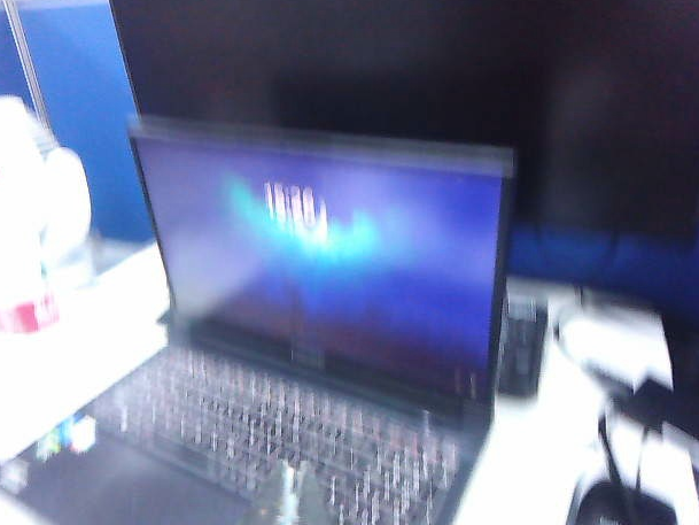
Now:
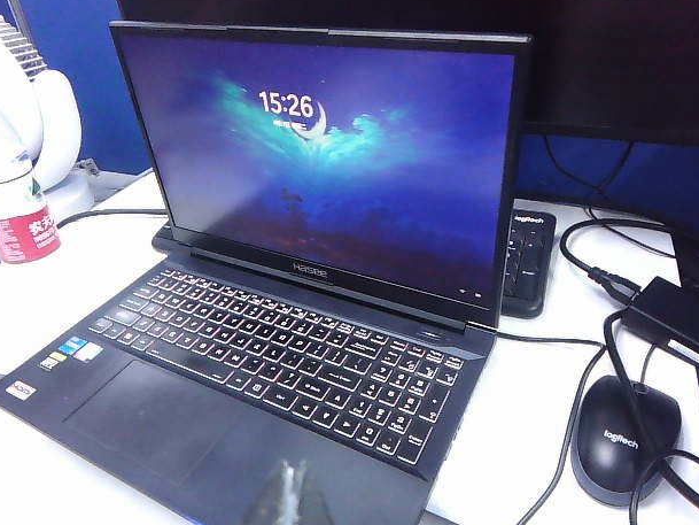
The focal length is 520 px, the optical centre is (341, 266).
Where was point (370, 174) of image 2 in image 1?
[366, 272]
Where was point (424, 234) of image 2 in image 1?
[419, 331]
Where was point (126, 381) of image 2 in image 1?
[119, 477]
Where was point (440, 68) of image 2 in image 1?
[432, 183]
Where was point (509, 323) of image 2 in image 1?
[505, 416]
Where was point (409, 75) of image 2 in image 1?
[403, 187]
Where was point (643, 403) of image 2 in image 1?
[640, 512]
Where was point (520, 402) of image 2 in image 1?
[517, 505]
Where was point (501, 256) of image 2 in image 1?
[494, 351]
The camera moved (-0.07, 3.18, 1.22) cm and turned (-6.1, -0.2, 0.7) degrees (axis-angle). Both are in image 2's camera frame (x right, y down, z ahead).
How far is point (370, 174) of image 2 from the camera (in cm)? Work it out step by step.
Same point in image 1: (366, 272)
Lens distortion: small
Corrected for the turn = (366, 272) rotated by (6.1, 0.2, -0.7) degrees = (368, 216)
Disparity in y = 216 - 174 = 42 px
Pixels from centre = 216 - 266 = -50 px
Depth = (focal length * move down - pixels from centre * move ahead) / disparity = (520 * 3.18 - (-50) * 1.22) / 42 = (1653.6 - (-61)) / 42 = 1714.6 / 42 = 40.8 cm
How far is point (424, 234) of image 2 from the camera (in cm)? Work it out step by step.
Same point in image 1: (419, 331)
Lens distortion: small
Corrected for the turn = (419, 331) rotated by (6.1, 0.2, -0.7) degrees = (421, 274)
Disparity in y = 274 - 234 = 40 px
Pixels from centre = 274 - 266 = 8 px
Depth = (focal length * move down - pixels from centre * move ahead) / disparity = (520 * 3.18 - 8 * 1.22) / 40 = (1653.6 - 9.76) / 40 = 1643.84 / 40 = 41.1 cm
